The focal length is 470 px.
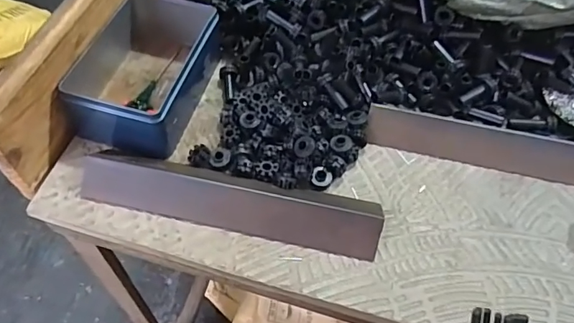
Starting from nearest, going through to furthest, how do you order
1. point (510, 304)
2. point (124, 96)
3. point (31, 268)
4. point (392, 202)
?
point (510, 304) → point (392, 202) → point (124, 96) → point (31, 268)

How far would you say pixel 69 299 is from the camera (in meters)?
1.157

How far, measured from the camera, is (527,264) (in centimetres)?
38.0

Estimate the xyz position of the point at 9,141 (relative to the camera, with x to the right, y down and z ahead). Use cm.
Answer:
(-20.8, -1.5, 33.3)

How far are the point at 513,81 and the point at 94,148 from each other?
0.394 meters

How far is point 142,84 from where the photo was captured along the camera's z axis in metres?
0.446

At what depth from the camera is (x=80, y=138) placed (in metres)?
0.414

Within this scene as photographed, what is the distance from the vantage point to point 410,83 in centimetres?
45.6

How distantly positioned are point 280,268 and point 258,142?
0.109m

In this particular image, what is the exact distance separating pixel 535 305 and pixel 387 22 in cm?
27.8

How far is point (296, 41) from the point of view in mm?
457

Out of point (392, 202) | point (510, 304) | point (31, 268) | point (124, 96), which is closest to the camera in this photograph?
point (510, 304)

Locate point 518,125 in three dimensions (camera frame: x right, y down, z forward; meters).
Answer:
(0.216, -0.035, 0.454)

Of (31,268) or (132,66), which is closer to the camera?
(132,66)

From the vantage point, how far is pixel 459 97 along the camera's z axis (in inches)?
17.40

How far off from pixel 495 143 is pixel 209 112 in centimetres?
26.5

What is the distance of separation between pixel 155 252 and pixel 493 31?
388mm

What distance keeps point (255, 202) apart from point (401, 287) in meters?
0.125

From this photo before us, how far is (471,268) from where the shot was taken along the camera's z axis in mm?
373

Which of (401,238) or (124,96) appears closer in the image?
(401,238)

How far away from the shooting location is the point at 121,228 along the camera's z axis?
368 millimetres

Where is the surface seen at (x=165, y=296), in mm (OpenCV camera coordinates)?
(-304, 332, 1165)

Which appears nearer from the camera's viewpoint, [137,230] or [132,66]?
[137,230]
